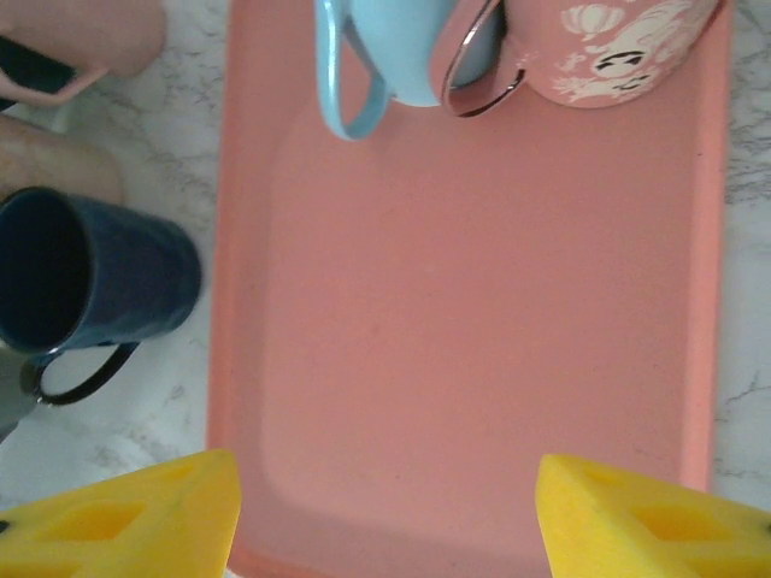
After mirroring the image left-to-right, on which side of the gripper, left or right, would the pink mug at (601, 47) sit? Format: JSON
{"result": "left"}
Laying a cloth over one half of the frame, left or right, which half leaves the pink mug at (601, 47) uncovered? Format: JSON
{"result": "left"}
